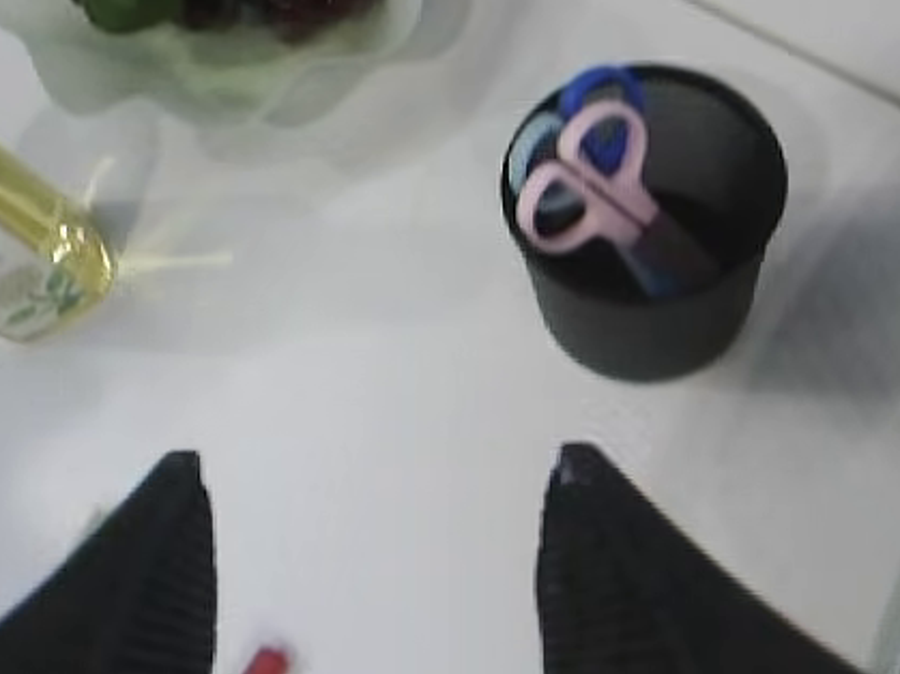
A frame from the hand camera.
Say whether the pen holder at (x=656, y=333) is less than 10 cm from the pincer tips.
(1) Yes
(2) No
2
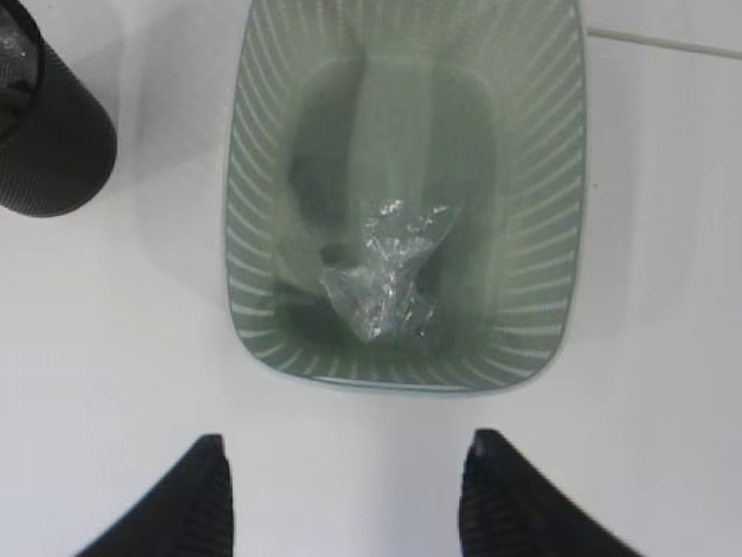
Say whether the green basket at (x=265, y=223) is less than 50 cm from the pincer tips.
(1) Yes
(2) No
1
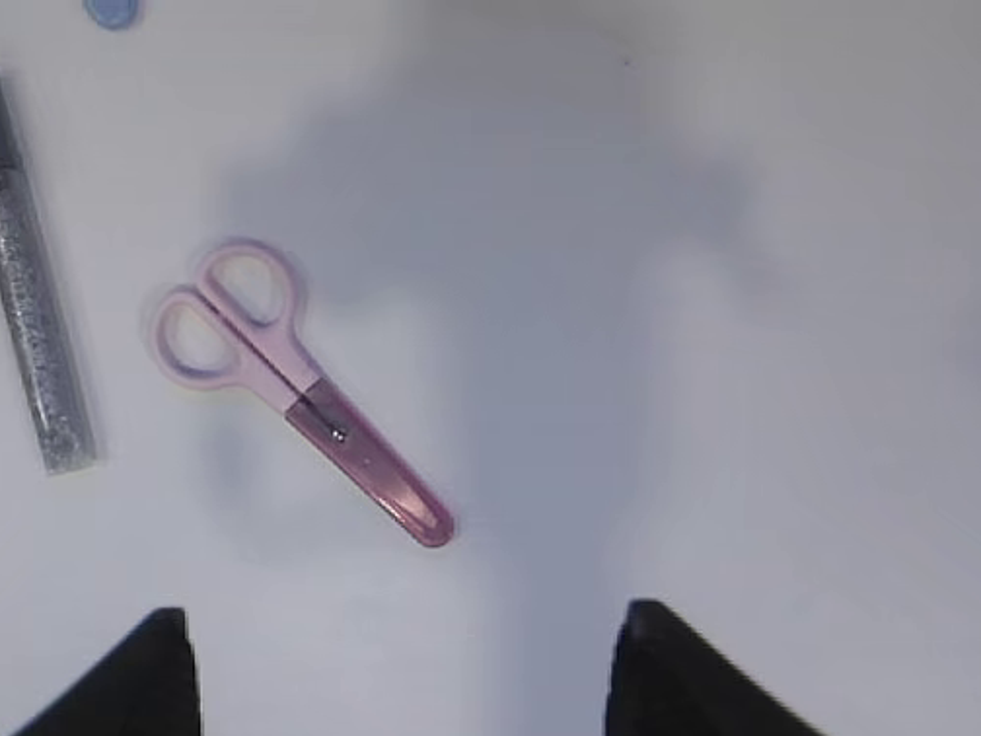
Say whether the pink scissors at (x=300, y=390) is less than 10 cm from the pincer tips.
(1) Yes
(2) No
2
